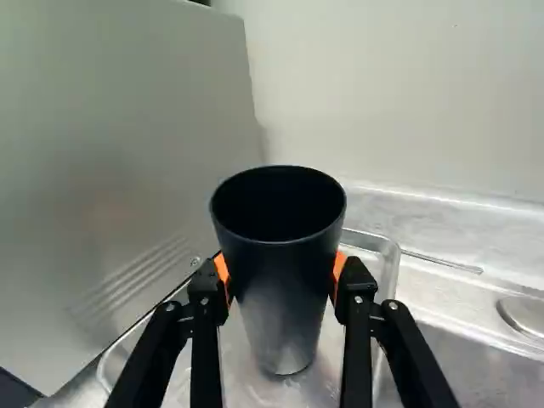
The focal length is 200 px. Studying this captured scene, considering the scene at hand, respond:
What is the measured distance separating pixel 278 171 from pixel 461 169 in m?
0.283

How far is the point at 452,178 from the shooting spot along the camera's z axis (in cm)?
28.7

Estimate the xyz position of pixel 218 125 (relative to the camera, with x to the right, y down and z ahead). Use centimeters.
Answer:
(-7.6, -10.8, 25.5)

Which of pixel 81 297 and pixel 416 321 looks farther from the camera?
pixel 416 321

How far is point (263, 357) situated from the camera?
0.532ft

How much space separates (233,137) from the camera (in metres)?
0.281

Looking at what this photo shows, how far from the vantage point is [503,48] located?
0.206 m

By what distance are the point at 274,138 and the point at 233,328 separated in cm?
32.8

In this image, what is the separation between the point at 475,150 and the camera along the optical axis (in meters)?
0.260

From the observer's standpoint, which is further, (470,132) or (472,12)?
(470,132)

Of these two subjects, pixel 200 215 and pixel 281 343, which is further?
pixel 200 215

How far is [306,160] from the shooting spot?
0.387m

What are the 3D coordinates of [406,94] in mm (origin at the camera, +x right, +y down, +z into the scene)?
(171, -157, 270)

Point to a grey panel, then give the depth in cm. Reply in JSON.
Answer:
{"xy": [127, 170], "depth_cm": 18.1}

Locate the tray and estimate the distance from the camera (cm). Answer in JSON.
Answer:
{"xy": [396, 268], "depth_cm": 26.4}

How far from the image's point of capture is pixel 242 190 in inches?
5.87

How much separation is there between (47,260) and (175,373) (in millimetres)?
151

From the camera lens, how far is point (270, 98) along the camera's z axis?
1.204 ft

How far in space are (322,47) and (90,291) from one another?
0.402 m

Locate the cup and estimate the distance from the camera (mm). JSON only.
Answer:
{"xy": [280, 280], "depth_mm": 99}
